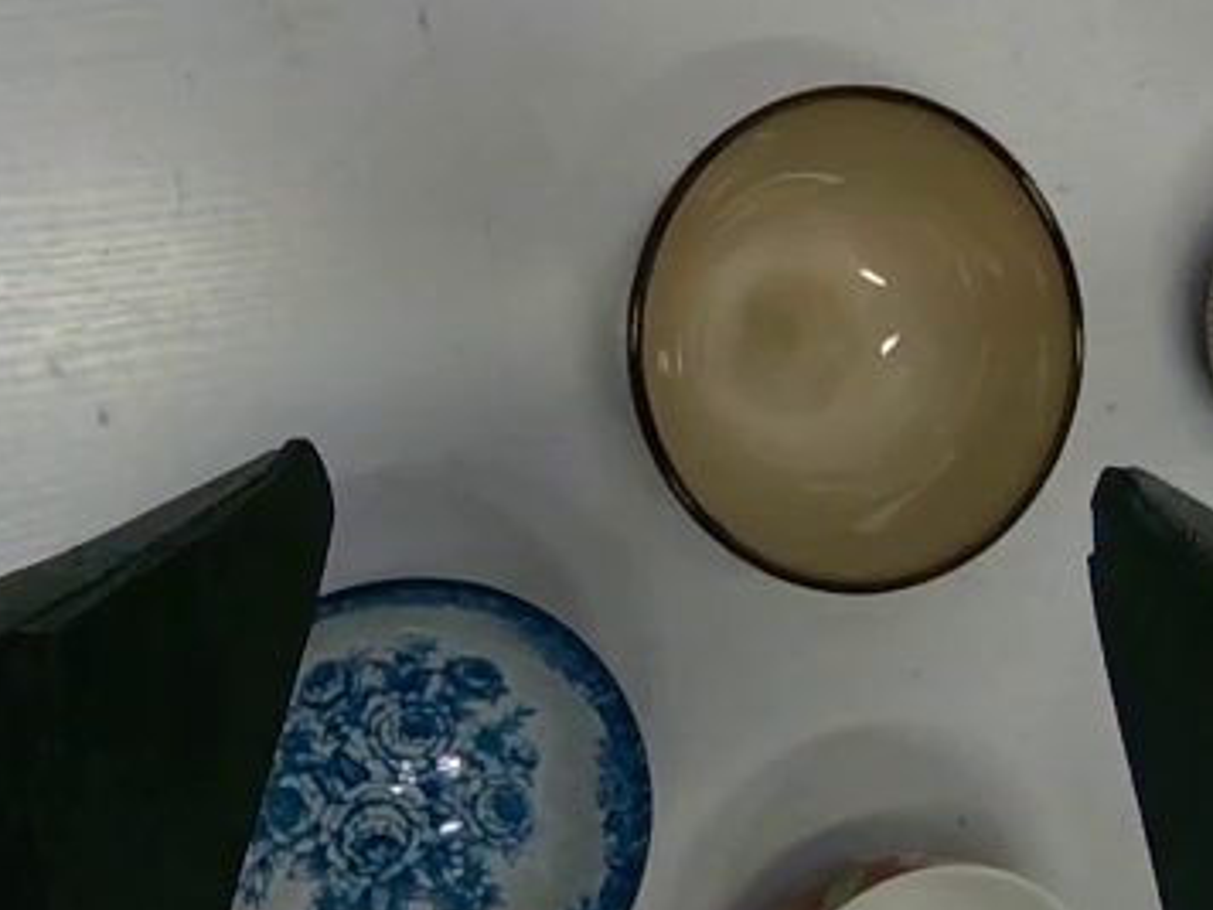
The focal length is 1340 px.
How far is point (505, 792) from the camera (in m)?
0.352
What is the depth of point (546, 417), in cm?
37.7
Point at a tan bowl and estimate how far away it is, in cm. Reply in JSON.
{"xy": [856, 305], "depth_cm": 40.1}
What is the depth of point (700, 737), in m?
0.391
